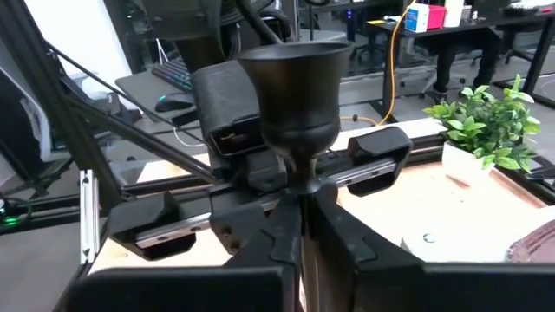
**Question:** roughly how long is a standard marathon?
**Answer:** a standard marathon is about 42.2 kilometres, or 26.2 miles.

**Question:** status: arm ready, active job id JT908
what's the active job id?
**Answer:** the active job id is JT908.

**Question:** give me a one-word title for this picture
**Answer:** robotics

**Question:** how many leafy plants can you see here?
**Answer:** just one

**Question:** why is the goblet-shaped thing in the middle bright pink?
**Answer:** it isn't pink, the goblet-shaped thing in the middle is black.

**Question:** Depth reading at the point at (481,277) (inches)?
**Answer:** 1.4

